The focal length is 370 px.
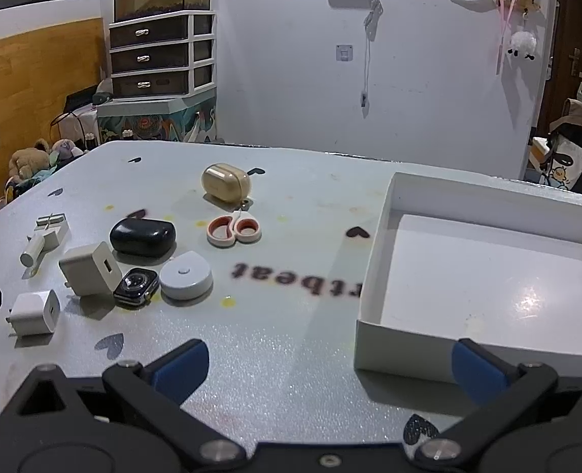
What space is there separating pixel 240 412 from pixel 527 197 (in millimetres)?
406

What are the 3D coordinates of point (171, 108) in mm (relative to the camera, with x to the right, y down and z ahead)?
(-373, -390, 1075)

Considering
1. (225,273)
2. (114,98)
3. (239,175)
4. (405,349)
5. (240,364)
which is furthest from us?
(114,98)

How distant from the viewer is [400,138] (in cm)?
121.5

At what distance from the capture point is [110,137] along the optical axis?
1175 mm

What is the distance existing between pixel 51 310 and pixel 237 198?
0.879ft

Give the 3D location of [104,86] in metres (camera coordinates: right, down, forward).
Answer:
(-0.738, -0.580, 1.265)

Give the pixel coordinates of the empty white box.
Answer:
(503, 282)

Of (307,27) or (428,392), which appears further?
(307,27)

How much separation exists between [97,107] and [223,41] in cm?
49.7

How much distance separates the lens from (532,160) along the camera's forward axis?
1.14 m

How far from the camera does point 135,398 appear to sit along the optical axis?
0.07m

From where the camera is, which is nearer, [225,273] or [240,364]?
[240,364]

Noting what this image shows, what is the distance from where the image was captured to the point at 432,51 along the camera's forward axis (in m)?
1.03

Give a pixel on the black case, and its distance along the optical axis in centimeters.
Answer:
(142,236), 38.1 centimeters

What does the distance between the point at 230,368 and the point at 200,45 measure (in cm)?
115.5

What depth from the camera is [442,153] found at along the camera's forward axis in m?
1.19

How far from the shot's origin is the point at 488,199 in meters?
0.42

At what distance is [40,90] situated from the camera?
1.07 meters
